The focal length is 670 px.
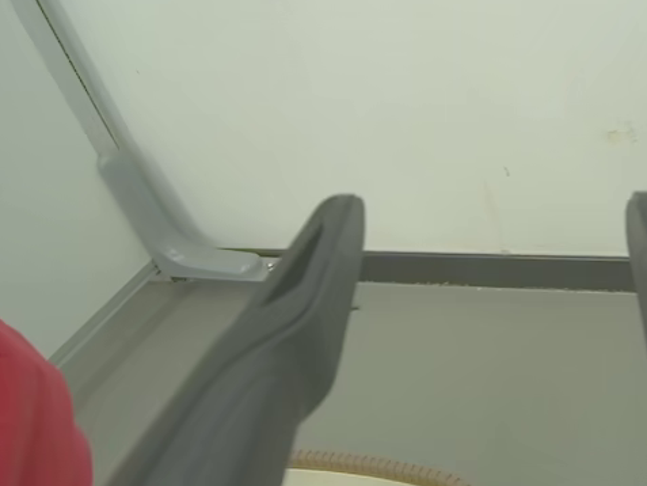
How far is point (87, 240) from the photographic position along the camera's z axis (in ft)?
3.02

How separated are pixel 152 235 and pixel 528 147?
53.6 cm

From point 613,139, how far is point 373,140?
0.901 feet

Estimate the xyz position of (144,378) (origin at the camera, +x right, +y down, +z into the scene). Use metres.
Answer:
(-0.214, 0.166, 0.925)

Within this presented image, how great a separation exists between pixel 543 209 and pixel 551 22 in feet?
0.72

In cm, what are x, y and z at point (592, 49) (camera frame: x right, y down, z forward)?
(24.0, -17.9, 55.3)

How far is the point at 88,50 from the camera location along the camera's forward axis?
88.1 cm

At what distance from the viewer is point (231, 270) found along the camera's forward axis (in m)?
0.93

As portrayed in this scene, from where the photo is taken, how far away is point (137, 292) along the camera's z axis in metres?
0.98

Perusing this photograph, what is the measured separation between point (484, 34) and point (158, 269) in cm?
58.9

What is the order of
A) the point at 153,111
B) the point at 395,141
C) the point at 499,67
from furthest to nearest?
the point at 153,111, the point at 395,141, the point at 499,67

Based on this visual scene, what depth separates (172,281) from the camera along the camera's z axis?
102.3 centimetres

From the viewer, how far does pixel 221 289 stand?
3.323 ft

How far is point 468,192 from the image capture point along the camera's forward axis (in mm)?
734

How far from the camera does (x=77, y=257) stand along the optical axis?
35.86 inches

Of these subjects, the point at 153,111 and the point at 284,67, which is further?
the point at 153,111

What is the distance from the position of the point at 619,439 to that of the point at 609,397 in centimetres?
5.1

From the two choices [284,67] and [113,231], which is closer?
[284,67]

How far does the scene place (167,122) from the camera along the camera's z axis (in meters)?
0.90

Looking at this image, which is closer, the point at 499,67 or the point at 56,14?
the point at 499,67

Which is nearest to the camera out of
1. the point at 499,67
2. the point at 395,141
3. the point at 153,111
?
the point at 499,67

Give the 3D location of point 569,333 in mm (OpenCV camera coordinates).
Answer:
(270, 104, 704)

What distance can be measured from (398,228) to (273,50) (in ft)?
0.83
